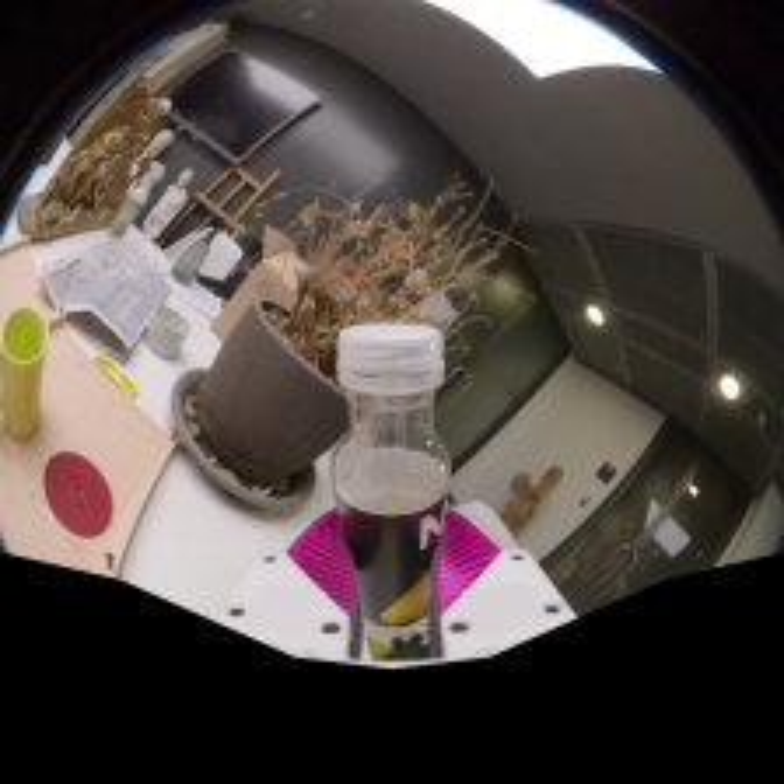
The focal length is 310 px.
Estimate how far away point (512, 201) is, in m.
2.25
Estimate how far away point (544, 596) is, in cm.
6.5
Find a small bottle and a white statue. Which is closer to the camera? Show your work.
Small bottle: at (390, 470), depth ≈ 9.8 cm
White statue: at (176, 194), depth ≈ 135.6 cm
Compare the depths: 9.8 < 135.6
Closer: small bottle
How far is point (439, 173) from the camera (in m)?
2.12
